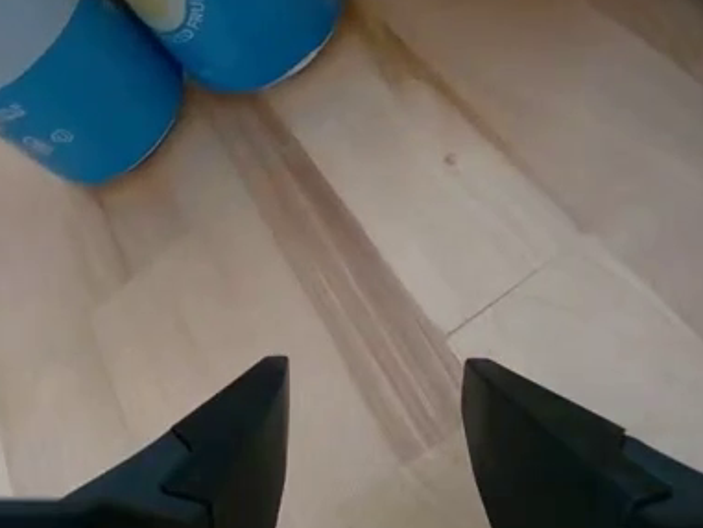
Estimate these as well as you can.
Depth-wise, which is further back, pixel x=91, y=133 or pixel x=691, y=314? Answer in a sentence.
Of pixel x=91, y=133 and pixel x=691, y=314, the one sitting further away is pixel x=91, y=133.

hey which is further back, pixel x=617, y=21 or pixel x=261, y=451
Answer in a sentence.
Given pixel x=617, y=21 and pixel x=261, y=451, the farther one from the lens is pixel x=617, y=21.

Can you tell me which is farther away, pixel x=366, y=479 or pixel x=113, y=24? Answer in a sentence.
In terms of distance to the camera, between pixel x=366, y=479 and pixel x=113, y=24 the larger belongs to pixel x=113, y=24.

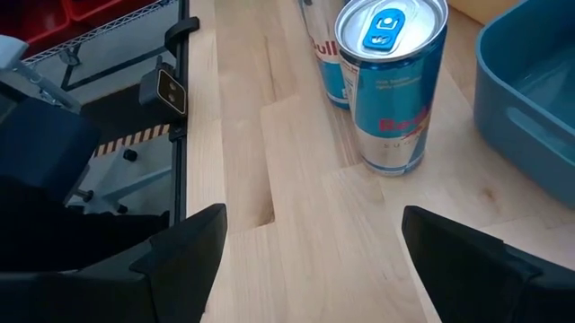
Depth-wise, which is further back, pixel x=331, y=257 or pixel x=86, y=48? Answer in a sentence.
Of pixel x=331, y=257 and pixel x=86, y=48, the one sitting further away is pixel x=86, y=48.

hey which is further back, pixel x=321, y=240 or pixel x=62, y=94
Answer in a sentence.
Given pixel x=321, y=240 and pixel x=62, y=94, the farther one from the lens is pixel x=62, y=94.

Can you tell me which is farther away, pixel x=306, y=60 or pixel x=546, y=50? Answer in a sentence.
In terms of distance to the camera, between pixel x=306, y=60 and pixel x=546, y=50 the larger belongs to pixel x=306, y=60.

